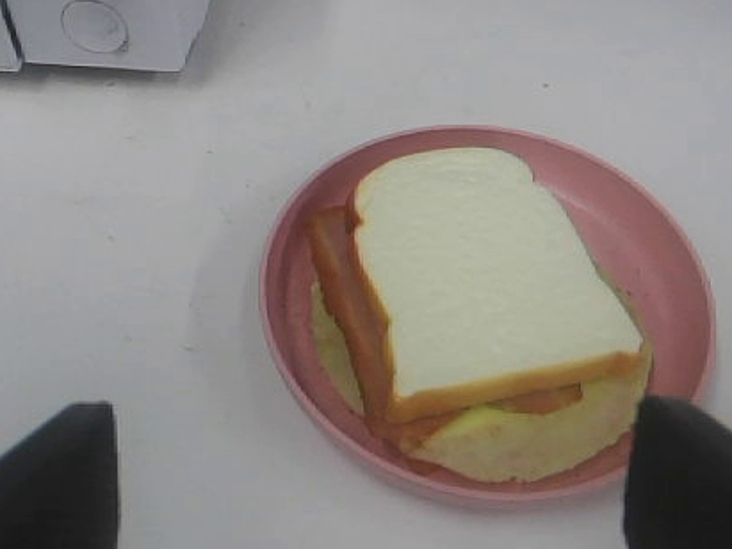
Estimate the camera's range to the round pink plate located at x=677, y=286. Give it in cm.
The round pink plate located at x=677, y=286 sits about 42.5 centimeters away.
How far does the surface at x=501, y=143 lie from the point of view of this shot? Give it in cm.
Maybe 46.7 centimeters.
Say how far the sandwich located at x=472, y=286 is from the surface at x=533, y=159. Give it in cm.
My estimate is 11.4 centimeters.
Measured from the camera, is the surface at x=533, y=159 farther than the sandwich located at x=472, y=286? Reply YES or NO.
YES
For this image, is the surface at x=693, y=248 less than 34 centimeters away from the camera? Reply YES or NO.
NO
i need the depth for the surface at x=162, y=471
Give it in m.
The depth is 0.379 meters.
